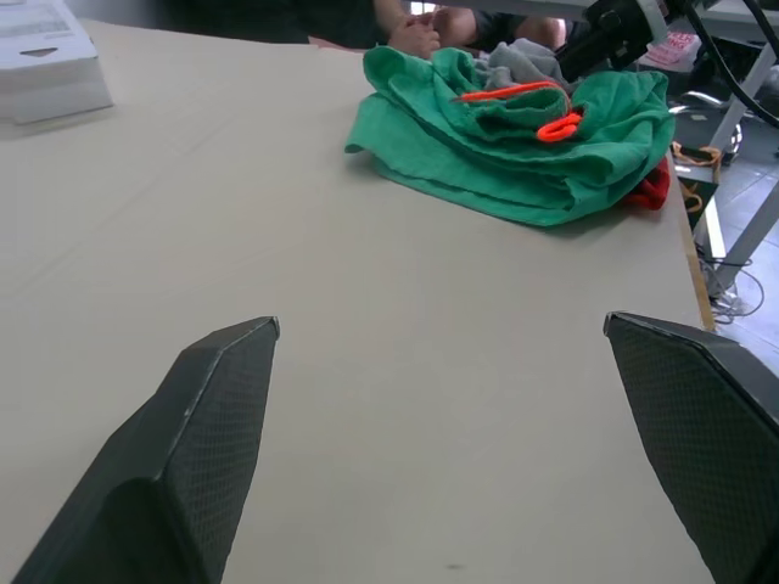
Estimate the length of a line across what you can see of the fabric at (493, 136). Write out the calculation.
Actual size ≈ 23.5 cm
Opposite edges: (356, 120), (662, 156)
Size in the image = √((662 - 356)² + (156 - 120)²) = 308 px
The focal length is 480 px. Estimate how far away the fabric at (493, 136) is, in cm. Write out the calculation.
Distance from the camera = focal length × actual size / size in the image = 480 × 23.5 / 308 = 36.6 cm
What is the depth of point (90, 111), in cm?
46.8
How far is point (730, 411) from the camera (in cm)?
6.4
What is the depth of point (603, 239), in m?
0.33
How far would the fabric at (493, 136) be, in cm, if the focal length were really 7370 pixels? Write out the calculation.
Distance from the camera = focal length × actual size / size in the image = 7370 × 23.5 / 308 = 562.3 cm
